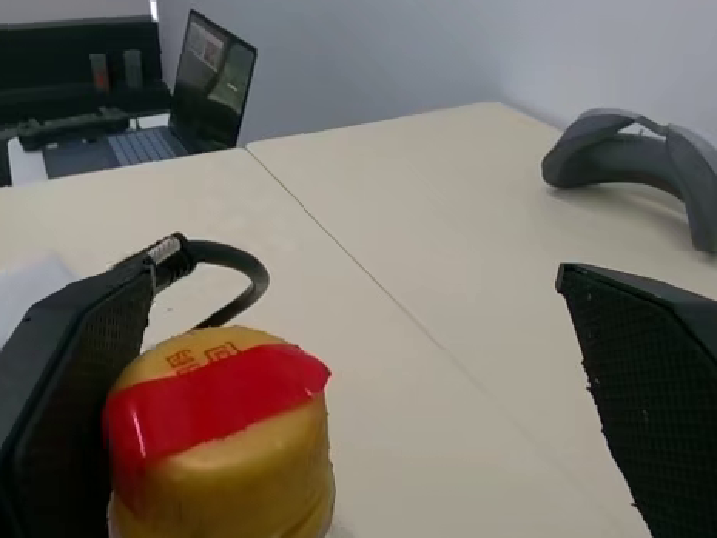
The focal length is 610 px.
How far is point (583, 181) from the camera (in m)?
0.582
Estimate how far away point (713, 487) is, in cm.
6.7
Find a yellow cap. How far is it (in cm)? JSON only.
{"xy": [230, 512], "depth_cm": 7.1}
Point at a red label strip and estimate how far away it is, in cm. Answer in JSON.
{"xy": [158, 418], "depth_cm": 7.2}
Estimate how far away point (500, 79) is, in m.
0.798
